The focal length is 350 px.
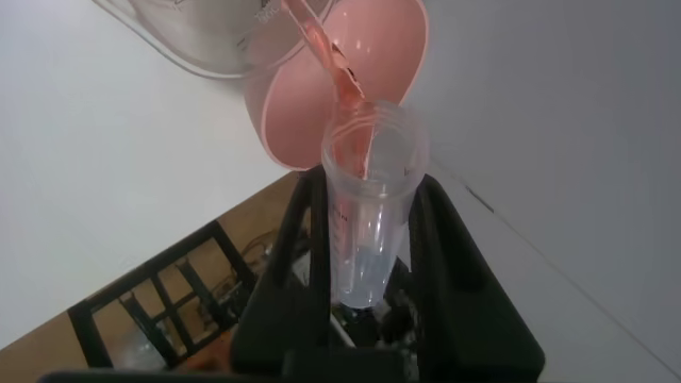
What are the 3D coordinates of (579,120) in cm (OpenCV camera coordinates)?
(18.9, -5.8, 26.8)

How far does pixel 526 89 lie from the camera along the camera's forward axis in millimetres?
291

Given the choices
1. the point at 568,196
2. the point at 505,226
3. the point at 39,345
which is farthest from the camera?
the point at 39,345

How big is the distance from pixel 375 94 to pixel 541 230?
229mm

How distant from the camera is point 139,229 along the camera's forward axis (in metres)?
0.320

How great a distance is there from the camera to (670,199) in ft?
0.804

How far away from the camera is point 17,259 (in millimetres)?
259

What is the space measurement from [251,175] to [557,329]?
1.326 ft

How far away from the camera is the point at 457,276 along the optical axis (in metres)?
0.083

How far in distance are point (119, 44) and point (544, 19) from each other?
0.284 meters

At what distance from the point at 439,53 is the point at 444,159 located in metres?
0.134

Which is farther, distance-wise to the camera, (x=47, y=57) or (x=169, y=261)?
(x=169, y=261)

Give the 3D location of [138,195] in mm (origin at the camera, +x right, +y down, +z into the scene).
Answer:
(-168, 0, 289)

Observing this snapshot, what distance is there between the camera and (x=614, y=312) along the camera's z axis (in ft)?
1.113

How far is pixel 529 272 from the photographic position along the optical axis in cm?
41.0

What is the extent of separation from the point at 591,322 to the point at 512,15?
1.071 ft

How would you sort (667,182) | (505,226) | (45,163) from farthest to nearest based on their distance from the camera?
(505,226) > (667,182) > (45,163)

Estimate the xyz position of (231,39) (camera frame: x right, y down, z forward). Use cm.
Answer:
(-7.5, -10.9, 24.2)

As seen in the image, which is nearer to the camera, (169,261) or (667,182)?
(667,182)

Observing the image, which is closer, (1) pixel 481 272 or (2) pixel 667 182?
(1) pixel 481 272

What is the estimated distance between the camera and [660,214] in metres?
0.257

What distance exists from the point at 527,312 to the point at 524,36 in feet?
1.115

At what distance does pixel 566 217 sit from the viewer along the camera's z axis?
32.9 centimetres
